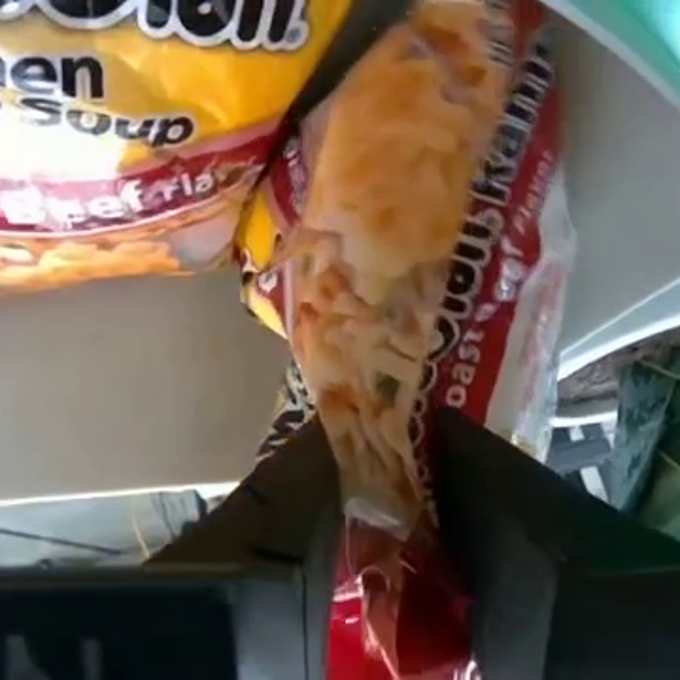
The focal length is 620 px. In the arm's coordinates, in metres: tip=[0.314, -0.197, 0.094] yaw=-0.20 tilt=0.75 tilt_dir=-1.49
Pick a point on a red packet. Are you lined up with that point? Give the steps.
Red packet: pixel (403, 284)
Where the gripper would land if lowered vertically: (321, 177)
Error right in the picture ≈ 0.003 m
Error up in the picture ≈ 0.024 m, after correcting for the viewing angle (in raw pixels, the point is below the landing spot)
Picture right, in the arm's axes = (cos(yaw), sin(yaw)) = (cos(-0.20), sin(-0.20)) = (0.980, -0.199)
Picture up, in the arm's axes = (-sin(yaw), cos(yaw)) = (0.199, 0.980)
Move = error right * picture right + error up * picture up = 0.003 * (0.980, -0.199) + 0.024 * (0.199, 0.980) = (0.008, 0.023) m
Goal = tip + move = (0.314, -0.197) + (0.008, 0.023) = (0.322, -0.174) m
Distance to move = sqrt(0.008^2 + 0.023^2) = 0.024 m
Lined up (within 0.02 m)? 0.024 >= 0.02, so no
